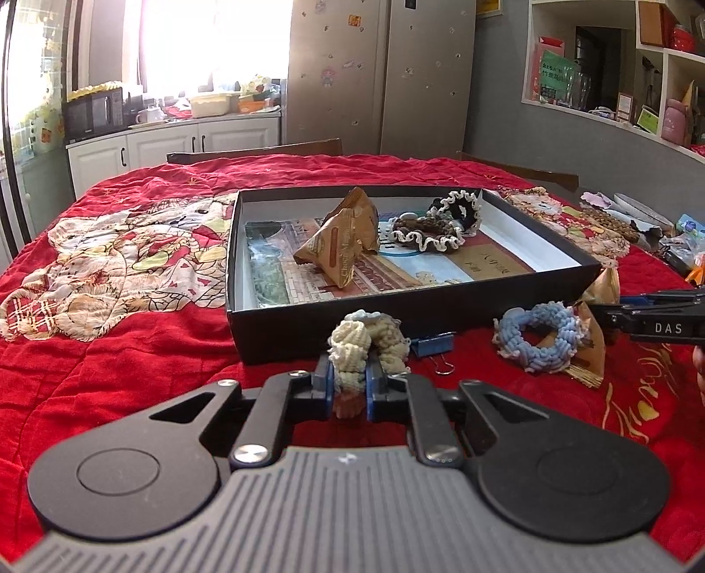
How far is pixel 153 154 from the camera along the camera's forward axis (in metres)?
1.501

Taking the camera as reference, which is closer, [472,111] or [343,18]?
[343,18]

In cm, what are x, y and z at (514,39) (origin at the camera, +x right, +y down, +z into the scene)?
(77.2, -112.1, 107.5)

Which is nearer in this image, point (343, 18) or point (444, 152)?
point (343, 18)

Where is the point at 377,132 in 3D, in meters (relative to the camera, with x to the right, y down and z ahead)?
(0.133, -0.686, 1.418)

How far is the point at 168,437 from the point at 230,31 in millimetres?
2375

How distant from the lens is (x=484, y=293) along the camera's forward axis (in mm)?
206

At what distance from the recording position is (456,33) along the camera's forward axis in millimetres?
1208

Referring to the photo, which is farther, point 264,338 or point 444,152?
point 444,152

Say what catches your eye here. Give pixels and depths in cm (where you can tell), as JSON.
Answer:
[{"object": "cream knitted scrunchie", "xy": [365, 341], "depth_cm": 13.9}, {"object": "blue binder clip", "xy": [433, 345], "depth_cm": 19.9}, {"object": "black box", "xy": [396, 315]}, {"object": "blue scrunchie", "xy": [538, 336], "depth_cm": 21.4}]

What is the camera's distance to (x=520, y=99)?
1.160 metres

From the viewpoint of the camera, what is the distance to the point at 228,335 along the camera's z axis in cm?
20.3

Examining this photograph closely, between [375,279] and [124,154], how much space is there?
1.896m

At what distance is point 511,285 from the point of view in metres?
0.209

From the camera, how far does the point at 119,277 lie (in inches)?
9.86

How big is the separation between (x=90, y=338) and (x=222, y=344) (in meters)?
0.110

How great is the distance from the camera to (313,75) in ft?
3.993

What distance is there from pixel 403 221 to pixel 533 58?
1357 millimetres
